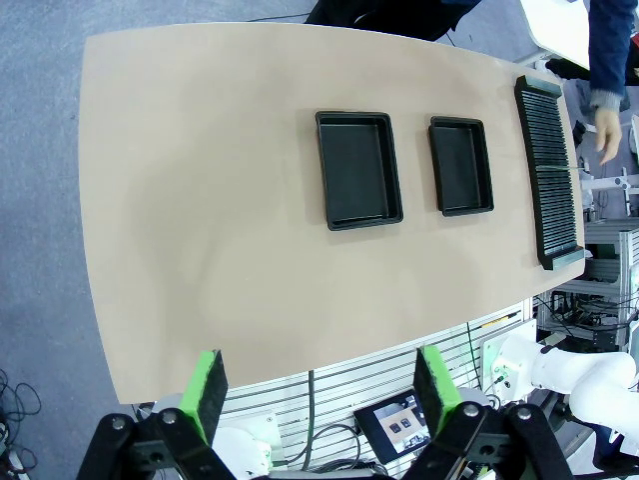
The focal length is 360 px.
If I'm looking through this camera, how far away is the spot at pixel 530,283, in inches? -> The depth is 30.5 in.
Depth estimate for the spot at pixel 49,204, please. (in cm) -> 111.2 cm from the camera.
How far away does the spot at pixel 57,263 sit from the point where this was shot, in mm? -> Close to 1133 mm.
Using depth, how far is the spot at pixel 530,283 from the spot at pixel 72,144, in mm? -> Estimated: 1604 mm.
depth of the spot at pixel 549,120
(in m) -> 0.771 m.
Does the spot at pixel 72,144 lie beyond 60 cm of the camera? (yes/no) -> yes
